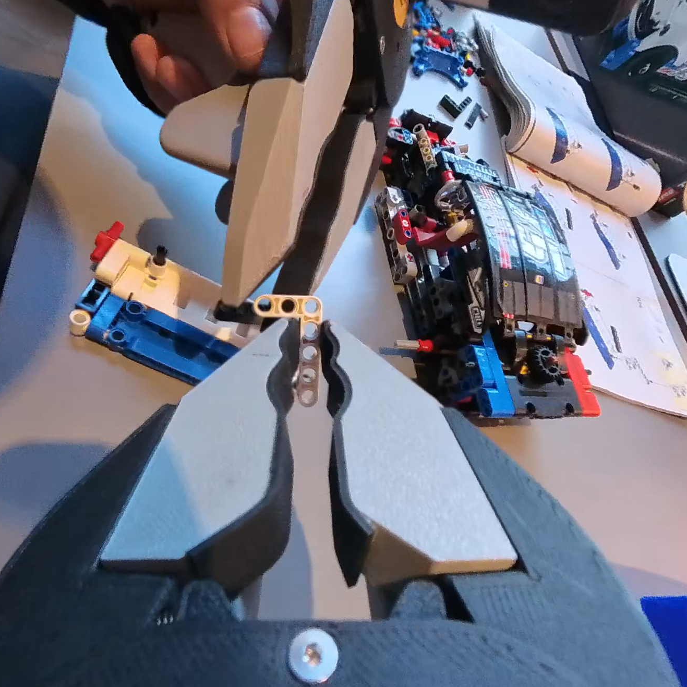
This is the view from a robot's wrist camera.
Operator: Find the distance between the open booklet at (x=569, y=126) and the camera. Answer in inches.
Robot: 17.8in.
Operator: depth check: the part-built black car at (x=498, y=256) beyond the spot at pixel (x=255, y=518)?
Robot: Yes.
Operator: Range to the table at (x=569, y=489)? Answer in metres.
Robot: 0.284m.
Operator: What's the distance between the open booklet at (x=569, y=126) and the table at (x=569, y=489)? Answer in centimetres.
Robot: 36.2cm.
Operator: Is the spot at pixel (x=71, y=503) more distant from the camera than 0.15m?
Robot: No.
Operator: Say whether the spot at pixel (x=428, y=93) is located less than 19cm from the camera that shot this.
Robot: No.
